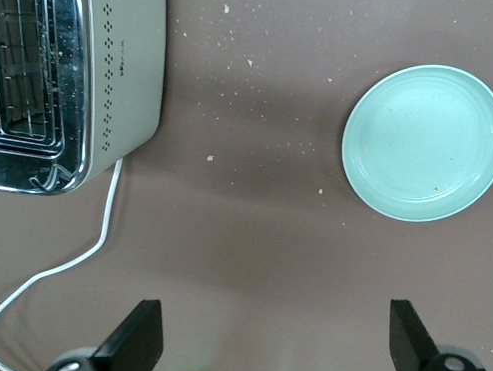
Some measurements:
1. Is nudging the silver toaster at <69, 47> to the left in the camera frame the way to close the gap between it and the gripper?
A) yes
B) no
B)
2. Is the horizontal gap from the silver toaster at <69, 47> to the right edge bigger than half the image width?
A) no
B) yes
B)
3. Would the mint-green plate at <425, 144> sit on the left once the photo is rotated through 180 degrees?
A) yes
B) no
A)
